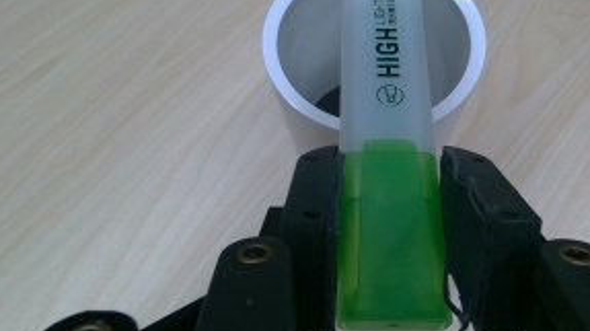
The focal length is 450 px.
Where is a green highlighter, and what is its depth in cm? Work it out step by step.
Pixel: (391, 140)
Endpoints: (340, 142), (430, 142)
Size in the image = 430 - 340 = 90 px
True size ≈ 1.9 cm
Depth = focal length × true size / size in the image = 450 × 1.9 / 90 = 9.5 cm
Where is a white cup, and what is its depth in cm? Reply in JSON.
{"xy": [307, 42], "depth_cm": 20.4}
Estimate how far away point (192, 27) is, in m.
0.294
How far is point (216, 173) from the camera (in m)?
0.254
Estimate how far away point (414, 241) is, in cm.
8.2
